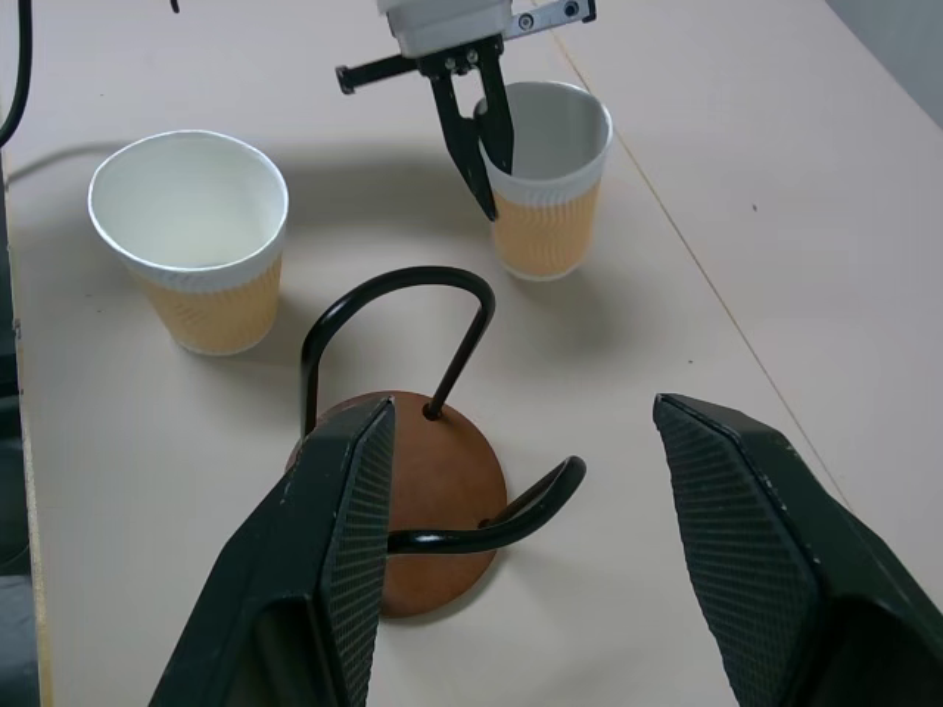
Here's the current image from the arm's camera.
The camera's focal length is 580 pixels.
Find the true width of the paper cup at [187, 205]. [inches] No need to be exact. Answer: 3 inches
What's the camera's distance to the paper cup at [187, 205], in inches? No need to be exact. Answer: 11 inches
